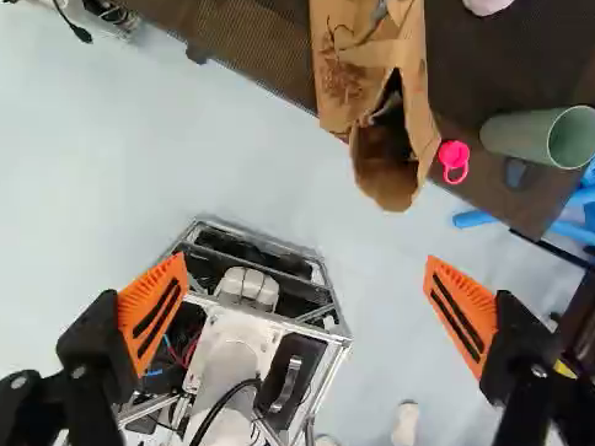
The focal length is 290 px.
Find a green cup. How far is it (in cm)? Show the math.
Location: (563, 136)
Opposite edges: (539, 111), (545, 163)
Size in the image = √((545 − 539)² + (163 − 111)²) = 52 px
Physical size ≈ 8.2 cm
Distance from the camera = focal length × physical size / size in the image = 290 × 8.2 / 52 = 45.7 cm
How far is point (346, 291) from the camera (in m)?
1.38
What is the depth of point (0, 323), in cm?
125.0
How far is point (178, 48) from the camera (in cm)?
106.9
